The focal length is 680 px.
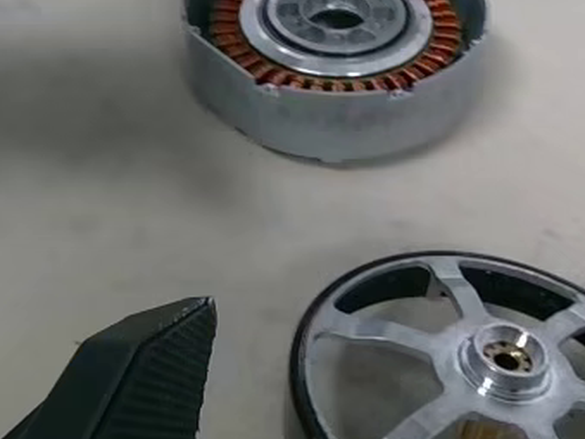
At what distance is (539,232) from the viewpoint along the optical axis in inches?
7.53

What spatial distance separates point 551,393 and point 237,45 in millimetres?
138

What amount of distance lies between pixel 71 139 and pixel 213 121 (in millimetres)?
43

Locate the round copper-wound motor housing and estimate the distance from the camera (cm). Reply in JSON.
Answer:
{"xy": [333, 35], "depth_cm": 21.3}

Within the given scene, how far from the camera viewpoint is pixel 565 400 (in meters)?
0.130

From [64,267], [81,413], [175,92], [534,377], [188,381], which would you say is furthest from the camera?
[175,92]

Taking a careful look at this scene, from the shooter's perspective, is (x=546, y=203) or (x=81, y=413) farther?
(x=546, y=203)

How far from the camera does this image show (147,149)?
0.696ft

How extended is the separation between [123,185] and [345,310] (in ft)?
0.272

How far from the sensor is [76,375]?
74 mm

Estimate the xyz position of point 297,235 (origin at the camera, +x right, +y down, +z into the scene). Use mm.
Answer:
(2, 5, 192)

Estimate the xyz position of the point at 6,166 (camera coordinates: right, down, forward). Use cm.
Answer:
(-8.2, -1.5, 20.6)

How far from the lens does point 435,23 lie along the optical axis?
0.722 ft

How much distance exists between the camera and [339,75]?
0.201m

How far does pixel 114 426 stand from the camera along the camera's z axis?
68mm

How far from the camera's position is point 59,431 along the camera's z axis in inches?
2.60

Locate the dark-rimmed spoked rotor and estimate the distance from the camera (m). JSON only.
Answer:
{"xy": [497, 405], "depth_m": 0.128}

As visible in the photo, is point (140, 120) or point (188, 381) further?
point (140, 120)

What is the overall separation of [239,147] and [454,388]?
0.111 meters
